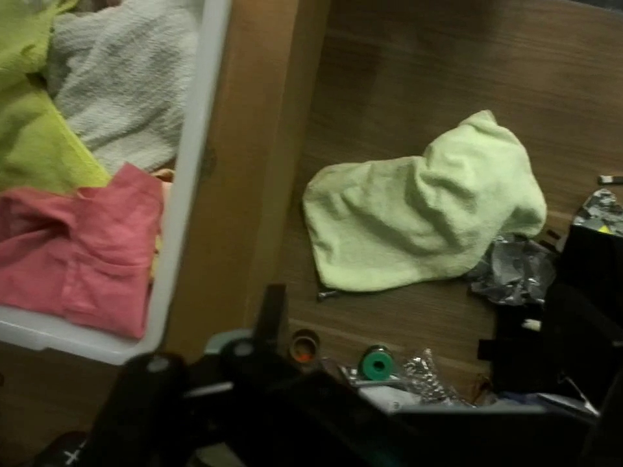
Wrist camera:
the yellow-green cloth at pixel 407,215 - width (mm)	192
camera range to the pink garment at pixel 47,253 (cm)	40.5
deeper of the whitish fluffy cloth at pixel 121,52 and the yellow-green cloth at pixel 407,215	yellow-green cloth
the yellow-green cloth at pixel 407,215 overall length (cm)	33.0
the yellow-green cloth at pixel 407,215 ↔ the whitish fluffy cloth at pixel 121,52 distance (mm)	432
